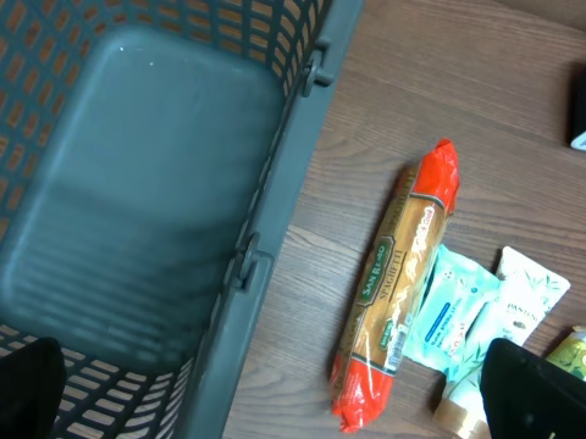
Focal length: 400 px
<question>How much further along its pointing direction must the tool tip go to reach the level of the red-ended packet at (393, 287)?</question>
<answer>roughly 26.1 centimeters</answer>
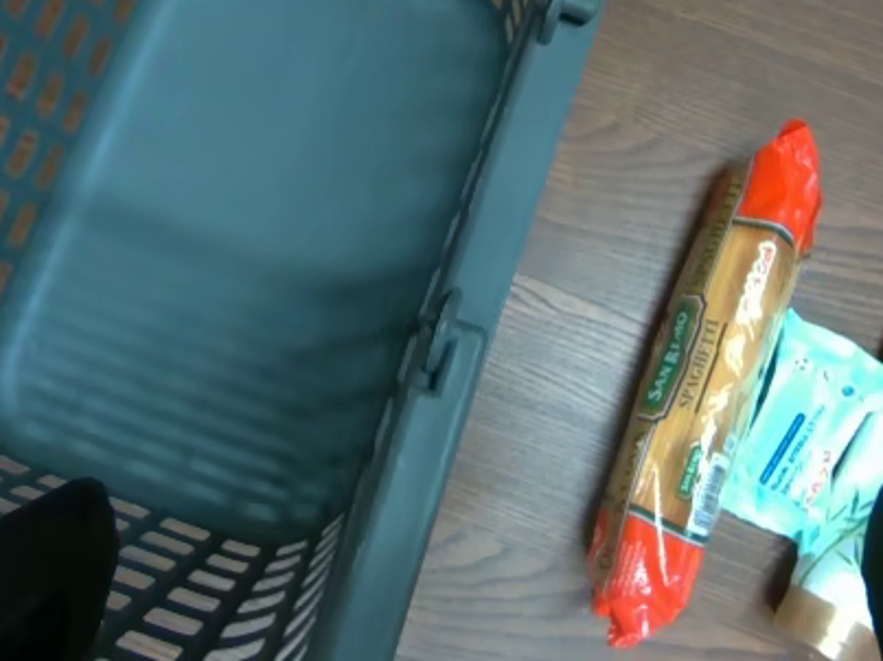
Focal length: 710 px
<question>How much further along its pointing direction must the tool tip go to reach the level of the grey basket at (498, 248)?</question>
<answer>roughly 9.7 centimeters</answer>
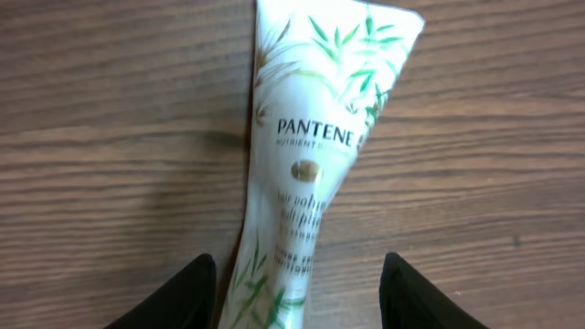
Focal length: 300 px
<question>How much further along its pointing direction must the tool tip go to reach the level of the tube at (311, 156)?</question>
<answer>roughly 3.5 centimeters</answer>
